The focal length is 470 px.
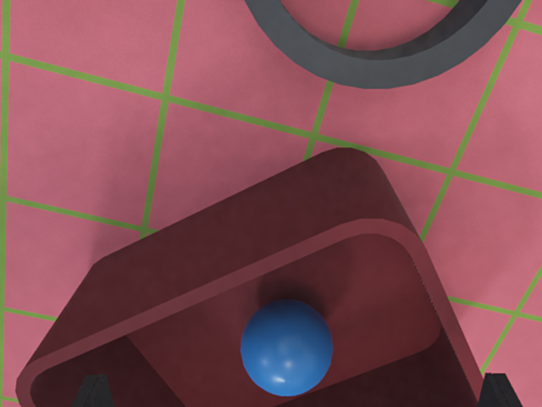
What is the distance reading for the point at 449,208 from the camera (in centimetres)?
19.8

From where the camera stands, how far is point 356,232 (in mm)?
133

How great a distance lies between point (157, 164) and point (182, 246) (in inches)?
1.51

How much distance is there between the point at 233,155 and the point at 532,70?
0.119 metres

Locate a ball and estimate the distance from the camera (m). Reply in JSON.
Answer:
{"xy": [286, 347], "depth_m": 0.183}

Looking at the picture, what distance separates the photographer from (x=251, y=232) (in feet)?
0.512

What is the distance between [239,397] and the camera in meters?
0.243

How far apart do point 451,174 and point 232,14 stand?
4.22 inches

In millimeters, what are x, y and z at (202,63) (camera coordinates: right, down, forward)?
(-25, -52, 175)

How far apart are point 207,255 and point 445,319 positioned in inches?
3.12

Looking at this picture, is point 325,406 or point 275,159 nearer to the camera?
point 275,159

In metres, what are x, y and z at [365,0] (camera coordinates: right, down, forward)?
(0.033, -0.072, 0.165)

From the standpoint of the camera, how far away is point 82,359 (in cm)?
19.4

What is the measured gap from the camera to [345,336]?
0.738ft

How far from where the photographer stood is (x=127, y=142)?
0.189 m

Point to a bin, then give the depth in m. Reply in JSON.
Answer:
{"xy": [245, 246], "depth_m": 0.150}

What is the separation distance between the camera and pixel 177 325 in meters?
0.224
